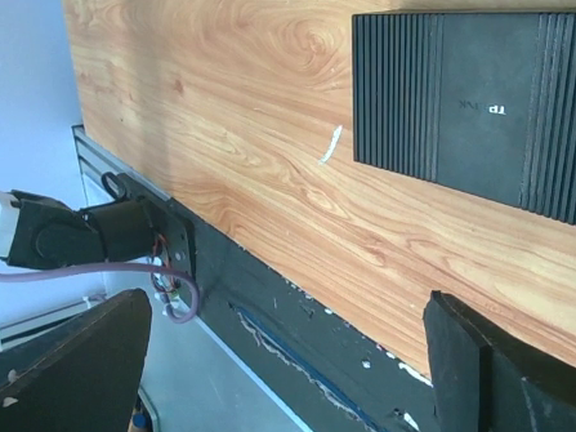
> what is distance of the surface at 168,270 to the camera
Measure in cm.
56.9 centimeters
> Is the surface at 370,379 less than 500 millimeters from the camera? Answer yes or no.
yes
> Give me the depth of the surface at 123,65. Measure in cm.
58.2 centimeters
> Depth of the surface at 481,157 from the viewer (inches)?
7.9 inches
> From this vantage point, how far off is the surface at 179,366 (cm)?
67.9 centimeters
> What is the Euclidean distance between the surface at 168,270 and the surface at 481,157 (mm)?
423 millimeters
